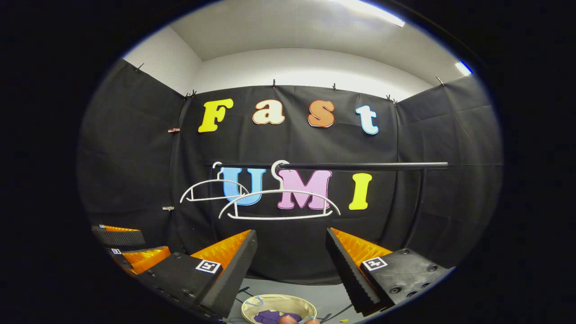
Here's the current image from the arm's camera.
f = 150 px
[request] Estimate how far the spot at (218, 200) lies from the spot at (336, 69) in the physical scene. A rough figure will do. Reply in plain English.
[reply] 178 centimetres or so.
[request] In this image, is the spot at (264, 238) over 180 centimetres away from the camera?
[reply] no
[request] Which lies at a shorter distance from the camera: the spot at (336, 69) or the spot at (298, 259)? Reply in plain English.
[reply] The spot at (298, 259) is in front.
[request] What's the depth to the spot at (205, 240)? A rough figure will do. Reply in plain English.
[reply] Roughly 88 centimetres.
